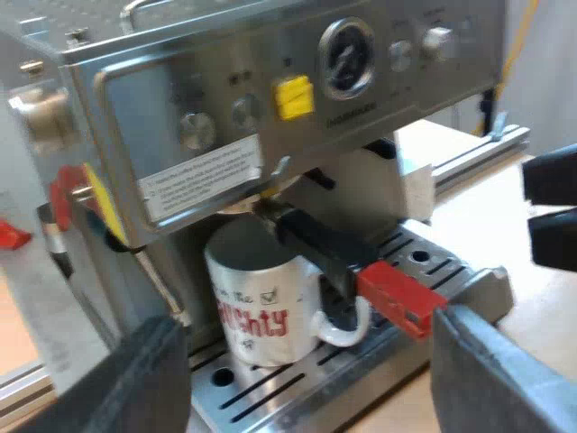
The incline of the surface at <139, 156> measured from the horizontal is 88 deg.
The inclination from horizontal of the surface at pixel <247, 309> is 86 deg.
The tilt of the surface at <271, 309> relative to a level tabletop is 89 deg.
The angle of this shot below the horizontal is 31 deg.
